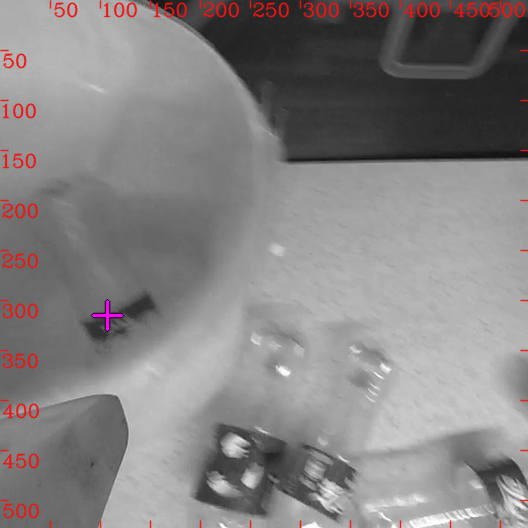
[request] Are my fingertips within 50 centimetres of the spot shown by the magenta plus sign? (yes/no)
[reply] yes
